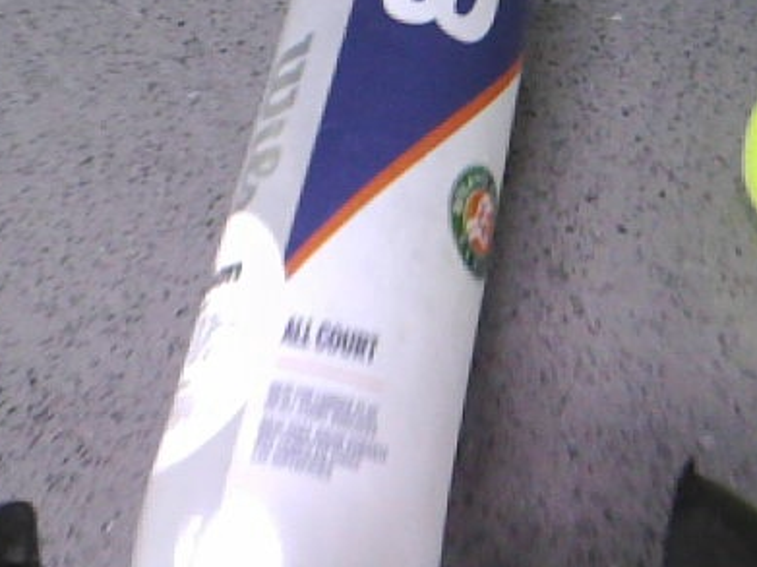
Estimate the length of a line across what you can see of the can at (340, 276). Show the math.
True span: about 6.8 cm
Endpoints: (219, 252), (479, 304)
Apparent span = sqrt((479 - 219)^2 + (304 - 252)^2) = 265 px
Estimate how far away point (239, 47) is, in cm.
35.0
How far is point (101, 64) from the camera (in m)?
0.357
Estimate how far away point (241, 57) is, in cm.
34.8
